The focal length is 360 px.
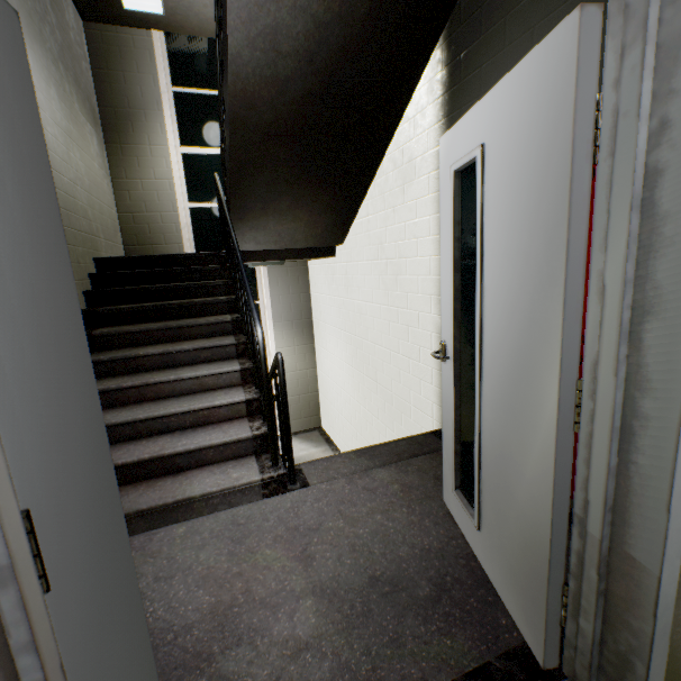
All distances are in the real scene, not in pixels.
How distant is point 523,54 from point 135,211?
565 cm

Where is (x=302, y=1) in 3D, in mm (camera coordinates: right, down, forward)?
(-233, -2098, 2207)

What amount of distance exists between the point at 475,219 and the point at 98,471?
162 cm

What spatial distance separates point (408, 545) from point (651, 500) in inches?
50.1

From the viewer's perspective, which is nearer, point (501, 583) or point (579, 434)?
point (579, 434)

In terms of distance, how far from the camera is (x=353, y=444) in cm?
570

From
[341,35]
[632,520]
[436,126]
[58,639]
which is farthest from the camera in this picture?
[436,126]

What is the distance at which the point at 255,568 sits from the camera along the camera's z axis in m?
1.85

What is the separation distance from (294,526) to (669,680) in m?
1.63

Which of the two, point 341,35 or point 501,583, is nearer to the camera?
point 501,583

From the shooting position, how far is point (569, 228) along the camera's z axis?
994mm

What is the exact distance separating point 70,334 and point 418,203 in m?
2.90

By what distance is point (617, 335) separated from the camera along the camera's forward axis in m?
0.94

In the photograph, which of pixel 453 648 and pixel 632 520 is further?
pixel 453 648

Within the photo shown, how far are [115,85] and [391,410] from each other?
20.2ft

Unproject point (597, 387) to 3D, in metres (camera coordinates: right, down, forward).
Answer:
(0.72, 0.13, 1.01)

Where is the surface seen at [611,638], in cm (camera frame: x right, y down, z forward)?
(83, 91, 111)

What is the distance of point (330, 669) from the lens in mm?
1369

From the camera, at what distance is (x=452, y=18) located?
2473 mm

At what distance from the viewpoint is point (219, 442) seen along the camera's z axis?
2.50 meters

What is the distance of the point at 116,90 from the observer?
5325 mm

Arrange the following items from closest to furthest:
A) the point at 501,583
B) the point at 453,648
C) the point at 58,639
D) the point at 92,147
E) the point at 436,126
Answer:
the point at 58,639 < the point at 453,648 < the point at 501,583 < the point at 436,126 < the point at 92,147

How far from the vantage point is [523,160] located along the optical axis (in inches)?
45.8
